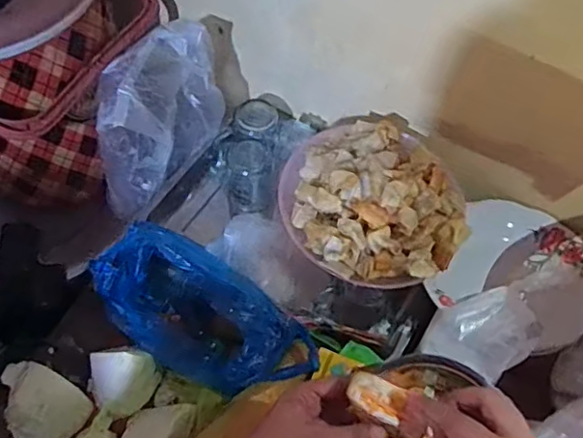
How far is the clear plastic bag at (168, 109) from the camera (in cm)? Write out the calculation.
Edge pixels: (149, 32), (149, 212)
Physical size: about 23.5 cm
Size in the image = 212 - 32 = 180 px
Focal length: about 590 px
Depth = focal length * physical size / size in the image = 590 * 23.5 / 180 = 77.0 cm
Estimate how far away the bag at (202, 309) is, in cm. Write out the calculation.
Edge pixels: (129, 226), (313, 372)
Physical size: about 27.8 cm
Size in the image = sqrt((313 - 129)^2 + (372 - 226)^2) = 235 px
Depth = focal length * physical size / size in the image = 590 * 27.8 / 235 = 69.8 cm
